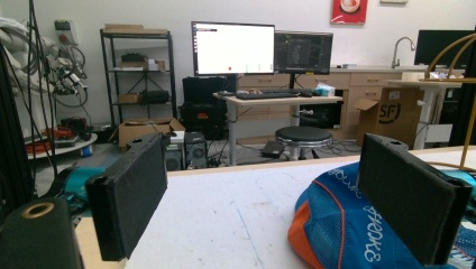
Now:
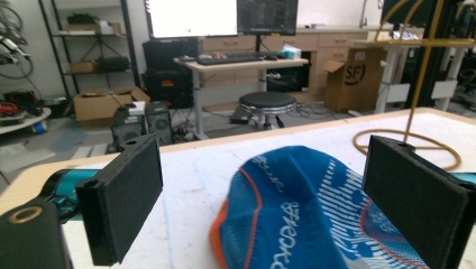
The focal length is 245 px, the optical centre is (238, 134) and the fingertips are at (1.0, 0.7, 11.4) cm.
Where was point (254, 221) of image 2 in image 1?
[343, 218]
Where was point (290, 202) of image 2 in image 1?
[370, 205]
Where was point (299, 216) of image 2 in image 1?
[381, 216]
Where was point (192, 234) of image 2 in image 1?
[270, 237]
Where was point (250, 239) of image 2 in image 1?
[342, 231]
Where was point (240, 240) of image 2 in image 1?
[331, 233]
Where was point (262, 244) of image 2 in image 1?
[353, 236]
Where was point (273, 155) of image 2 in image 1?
[350, 167]
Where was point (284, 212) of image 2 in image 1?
[368, 212]
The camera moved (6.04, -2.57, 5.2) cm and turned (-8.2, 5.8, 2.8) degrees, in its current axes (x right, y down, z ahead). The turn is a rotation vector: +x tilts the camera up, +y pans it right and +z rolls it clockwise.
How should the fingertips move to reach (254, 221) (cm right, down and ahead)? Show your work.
Match in image 1: (343, 218)
Lens distortion: small
Corrected for the turn = (343, 218) rotated by (8.2, -5.8, -2.8) degrees = (314, 174)
Parallax in x = 314 - 254 = 60 px
Pixels from centre = 314 - 238 = 76 px
Depth = (focal length * move right - pixels from centre * move ahead) / parallax = (245 * 6.04 - 76 * 5.2) / 60 = (1479.8 - 395.2) / 60 = 1084.6 / 60 = 18.1 cm
Right of the camera = (x - centre x) * depth / focal length = (254 - 238) * 18.1 / 245 = 1.2 cm
Down from the camera = (y - centre y) * depth / focal length = (221 - 134) * 18.1 / 245 = 6.4 cm
From the fingertips = (right, down, depth) - fingertips = (1.2, 6.4, 18.1) - (1.0, 0.7, 11.4) = (0.2, 5.7, 6.7) cm
Between the fingers? no
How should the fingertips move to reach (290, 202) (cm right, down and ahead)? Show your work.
Match in image 1: (370, 205)
Lens distortion: small
Corrected for the turn = (370, 205) rotated by (8.2, -5.8, -2.8) degrees = (339, 160)
Parallax in x = 339 - 290 = 49 px
Pixels from centre = 339 - 238 = 101 px
Depth = (focal length * move right - pixels from centre * move ahead) / parallax = (245 * 6.04 - 101 * 5.2) / 49 = (1479.8 - 525.2) / 49 = 954.6 / 49 = 19.5 cm
Right of the camera = (x - centre x) * depth / focal length = (290 - 238) * 19.5 / 245 = 4.1 cm
Down from the camera = (y - centre y) * depth / focal length = (202 - 134) * 19.5 / 245 = 5.4 cm
From the fingertips = (right, down, depth) - fingertips = (4.1, 5.4, 19.5) - (1.0, 0.7, 11.4) = (3.1, 4.7, 8.1) cm
Between the fingers? no
